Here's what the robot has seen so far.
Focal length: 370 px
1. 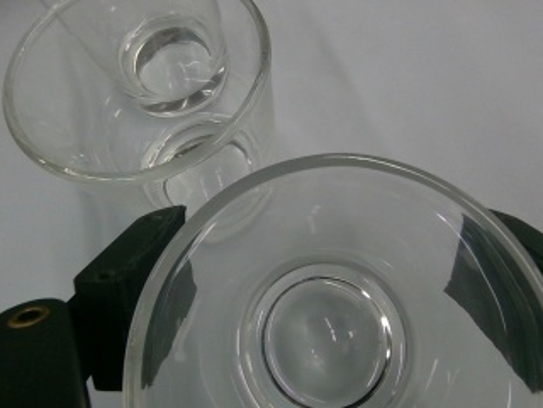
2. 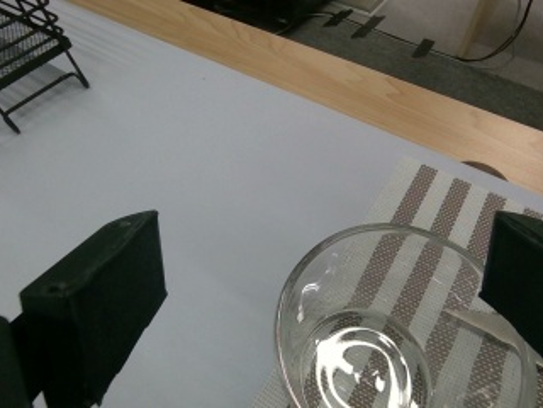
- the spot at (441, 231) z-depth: 213 millimetres
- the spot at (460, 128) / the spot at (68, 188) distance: 292 millimetres
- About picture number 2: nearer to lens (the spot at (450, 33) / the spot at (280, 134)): the spot at (280, 134)
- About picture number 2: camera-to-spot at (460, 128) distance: 288 millimetres
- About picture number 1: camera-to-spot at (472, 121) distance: 177 millimetres
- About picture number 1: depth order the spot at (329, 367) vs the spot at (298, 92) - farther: the spot at (298, 92)
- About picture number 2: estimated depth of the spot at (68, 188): 250 millimetres
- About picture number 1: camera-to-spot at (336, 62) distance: 199 millimetres
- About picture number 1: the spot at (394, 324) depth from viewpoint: 112 millimetres
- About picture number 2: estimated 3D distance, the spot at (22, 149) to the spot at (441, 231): 289 millimetres
